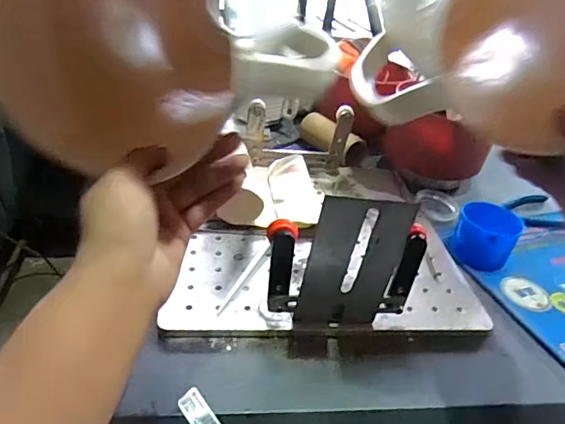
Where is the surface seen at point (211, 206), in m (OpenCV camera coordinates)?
(-0.050, -0.004, 0.332)

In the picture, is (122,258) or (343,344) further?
(343,344)

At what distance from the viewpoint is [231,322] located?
39.9 centimetres

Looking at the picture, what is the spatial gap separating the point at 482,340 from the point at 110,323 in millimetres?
324

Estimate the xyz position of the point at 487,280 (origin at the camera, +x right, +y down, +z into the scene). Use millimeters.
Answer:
(211, 71, 490)

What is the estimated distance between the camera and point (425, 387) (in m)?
0.38

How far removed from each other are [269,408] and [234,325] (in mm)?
77

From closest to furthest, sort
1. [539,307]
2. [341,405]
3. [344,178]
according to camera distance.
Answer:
[341,405] < [539,307] < [344,178]

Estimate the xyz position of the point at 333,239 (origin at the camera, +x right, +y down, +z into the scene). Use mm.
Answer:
(39, 21, 362)

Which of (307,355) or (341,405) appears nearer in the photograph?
(341,405)

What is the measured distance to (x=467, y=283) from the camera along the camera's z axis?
1.564ft

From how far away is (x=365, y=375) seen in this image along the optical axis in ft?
1.24

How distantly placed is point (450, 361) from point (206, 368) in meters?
0.20

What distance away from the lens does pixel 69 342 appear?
220 millimetres

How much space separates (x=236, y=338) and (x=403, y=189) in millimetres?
323

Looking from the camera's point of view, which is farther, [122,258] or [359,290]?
[359,290]

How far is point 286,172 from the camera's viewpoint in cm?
59.0

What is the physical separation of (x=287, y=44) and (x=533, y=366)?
362 millimetres

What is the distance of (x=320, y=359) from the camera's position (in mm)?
385

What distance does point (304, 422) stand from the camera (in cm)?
34.5

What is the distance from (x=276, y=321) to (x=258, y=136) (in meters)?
0.27

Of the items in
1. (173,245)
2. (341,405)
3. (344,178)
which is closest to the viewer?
(173,245)

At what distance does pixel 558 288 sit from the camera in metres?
0.49
